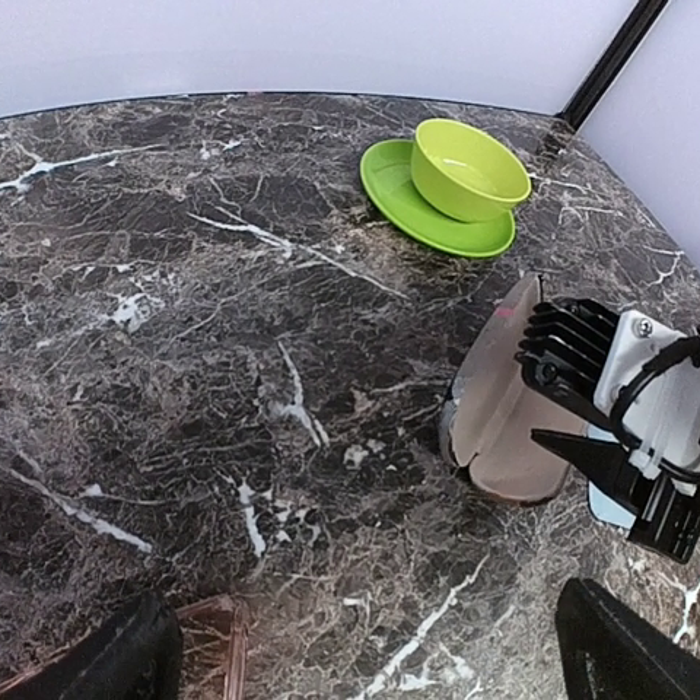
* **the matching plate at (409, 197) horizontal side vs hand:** Right.
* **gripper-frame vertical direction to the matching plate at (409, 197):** Up.
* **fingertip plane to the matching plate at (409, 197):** 372 millimetres.
